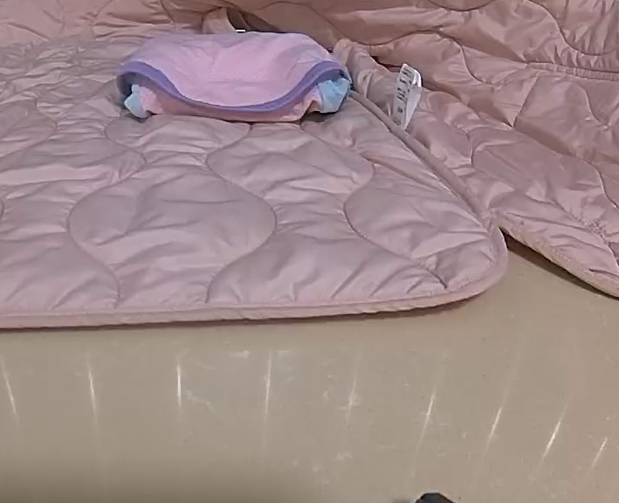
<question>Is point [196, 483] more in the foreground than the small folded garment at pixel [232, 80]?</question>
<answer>yes</answer>
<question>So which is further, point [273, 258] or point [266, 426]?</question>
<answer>I think point [273, 258].</answer>
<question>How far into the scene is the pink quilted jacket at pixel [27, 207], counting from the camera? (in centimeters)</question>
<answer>The pink quilted jacket at pixel [27, 207] sits about 27.8 centimeters away.</answer>
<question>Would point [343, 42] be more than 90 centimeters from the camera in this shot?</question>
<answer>no</answer>
